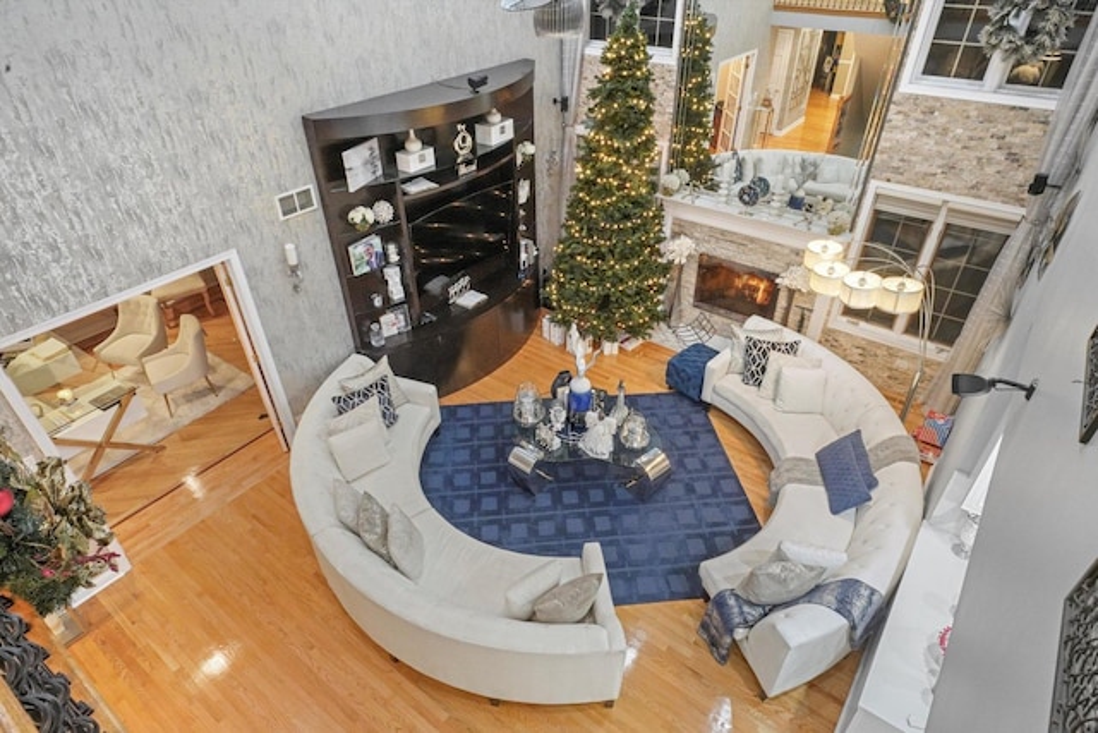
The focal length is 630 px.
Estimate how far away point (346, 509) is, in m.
4.480
